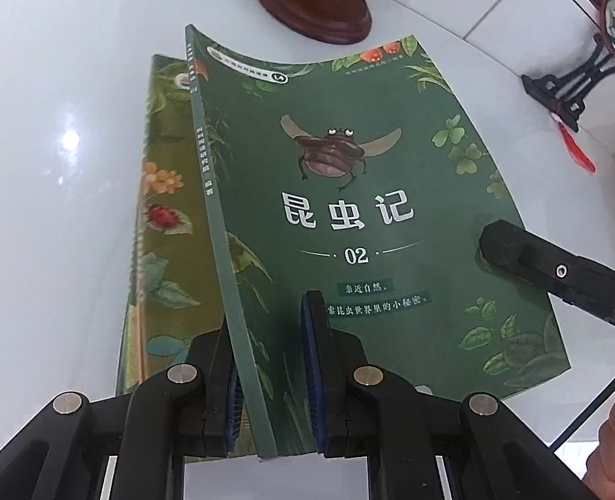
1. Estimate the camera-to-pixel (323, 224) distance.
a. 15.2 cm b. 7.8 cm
a.
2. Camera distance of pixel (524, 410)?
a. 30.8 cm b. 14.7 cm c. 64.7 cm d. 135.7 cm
a.
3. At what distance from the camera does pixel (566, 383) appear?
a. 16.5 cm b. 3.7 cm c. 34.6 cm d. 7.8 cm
c.
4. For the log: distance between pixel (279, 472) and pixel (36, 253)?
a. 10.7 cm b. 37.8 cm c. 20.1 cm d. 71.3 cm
c.
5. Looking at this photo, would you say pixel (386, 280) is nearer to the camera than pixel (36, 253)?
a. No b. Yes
b.
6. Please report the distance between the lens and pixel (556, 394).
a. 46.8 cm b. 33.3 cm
b.
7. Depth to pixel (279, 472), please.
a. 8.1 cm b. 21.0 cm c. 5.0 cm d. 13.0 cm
b.
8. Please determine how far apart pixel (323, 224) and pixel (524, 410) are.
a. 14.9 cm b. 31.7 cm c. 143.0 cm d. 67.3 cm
b.
